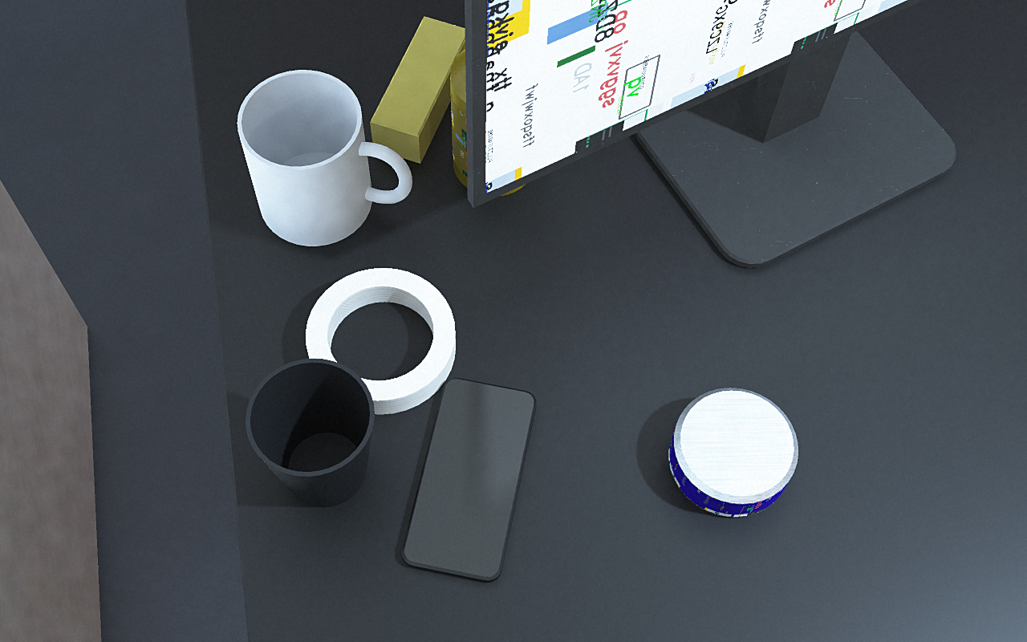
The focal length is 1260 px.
Question: Is the phone @ (470, 481) nearer to the camera than the surface at (686, 121), or the other way round?
Answer: the phone @ (470, 481)

Question: what is distance of the surface at (341, 164) to the camera
No need to be exact.
Answer: 89 centimetres

Question: Camera distance of the can @ (732, 452)? No need to be exact.
Answer: 85 centimetres

